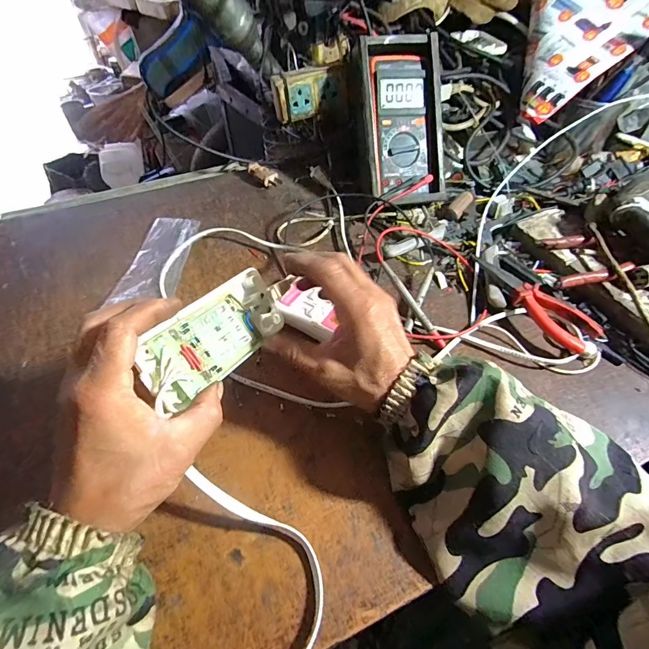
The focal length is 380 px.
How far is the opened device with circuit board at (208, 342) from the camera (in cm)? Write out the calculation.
Edge pixels: (142, 385), (274, 300)
True span across the view: about 12.2 cm
Span in the image = sqrt((274 - 142)^2 + (385 - 300)^2) = 157 px
Depth = focal length * true span / span in the image = 380 * 12.2 / 157 = 29.5 cm
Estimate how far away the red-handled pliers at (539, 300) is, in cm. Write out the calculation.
Edge pixels: (474, 257), (605, 340)
True span across the view: about 17.4 cm
Span in the image = sqrt((605 - 474)^2 + (340 - 257)^2) = 155 px
Depth = focal length * true span / span in the image = 380 * 17.4 / 155 = 42.7 cm
